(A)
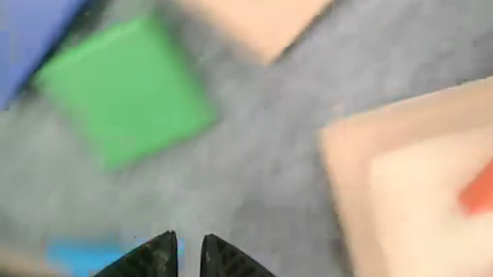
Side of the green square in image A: left.
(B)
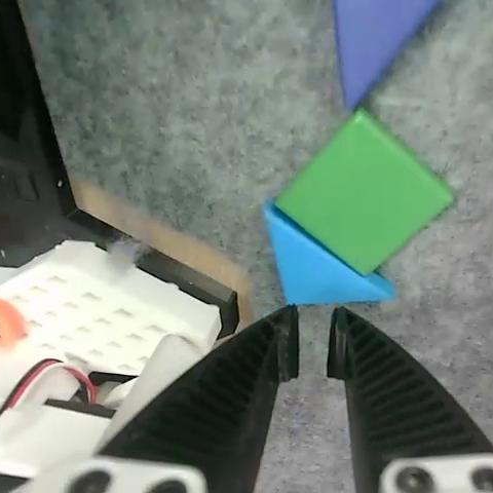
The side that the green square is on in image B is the right.
